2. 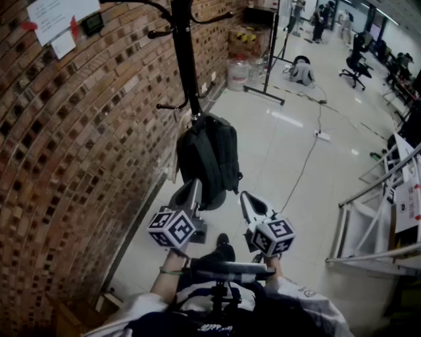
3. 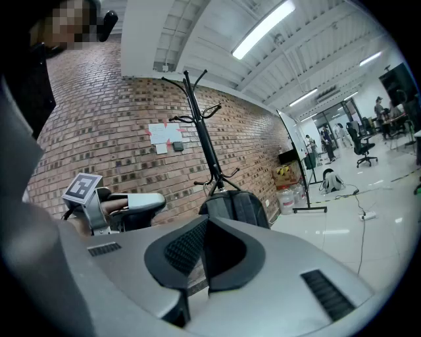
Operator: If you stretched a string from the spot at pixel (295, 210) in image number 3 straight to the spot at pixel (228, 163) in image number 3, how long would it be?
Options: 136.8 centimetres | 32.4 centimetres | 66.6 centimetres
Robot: 136.8 centimetres
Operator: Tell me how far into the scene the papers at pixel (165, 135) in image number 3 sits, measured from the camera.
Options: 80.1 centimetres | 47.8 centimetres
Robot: 80.1 centimetres
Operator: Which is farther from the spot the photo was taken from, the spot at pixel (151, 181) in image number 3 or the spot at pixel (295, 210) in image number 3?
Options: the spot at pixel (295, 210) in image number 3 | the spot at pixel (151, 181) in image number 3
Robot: the spot at pixel (295, 210) in image number 3
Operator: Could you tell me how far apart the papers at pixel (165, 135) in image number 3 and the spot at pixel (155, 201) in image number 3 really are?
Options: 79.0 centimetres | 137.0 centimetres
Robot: 79.0 centimetres
